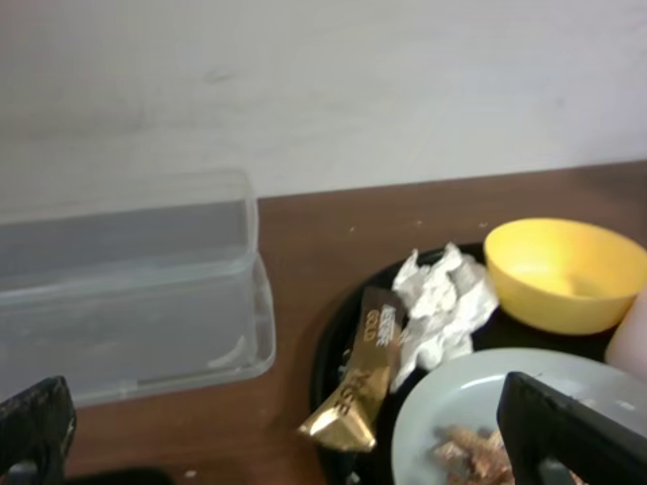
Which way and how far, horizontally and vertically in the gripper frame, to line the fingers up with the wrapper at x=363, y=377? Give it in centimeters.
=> To line the gripper up with the wrapper at x=363, y=377 in its own frame, it should move 4.8 cm to the right and 13.2 cm down.
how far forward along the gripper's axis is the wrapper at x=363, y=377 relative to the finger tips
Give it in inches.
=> The approach-axis offset between the TCP and the wrapper at x=363, y=377 is 5.8 in.
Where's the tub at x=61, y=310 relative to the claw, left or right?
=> To reach the tub at x=61, y=310, the hand has to go left.
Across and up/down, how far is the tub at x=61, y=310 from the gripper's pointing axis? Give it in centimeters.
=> To center the tub at x=61, y=310 on the tool axis, the gripper moves 14.6 cm to the left and 8.9 cm down.
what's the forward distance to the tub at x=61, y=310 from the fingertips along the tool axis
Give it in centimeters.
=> Moving straight along its axis, the tool tip reaches the level of the tub at x=61, y=310 after 16.0 cm.
